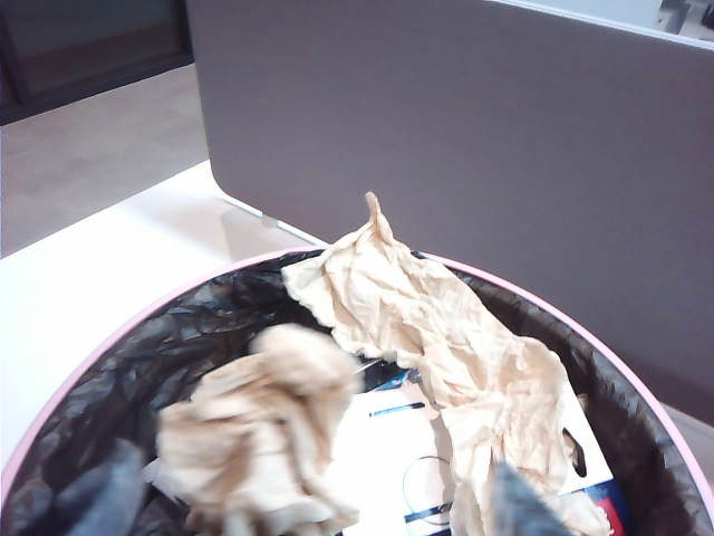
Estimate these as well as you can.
Robot, how far are your fingertips from the blurred wad, in centimetres? Just the number.
6.5

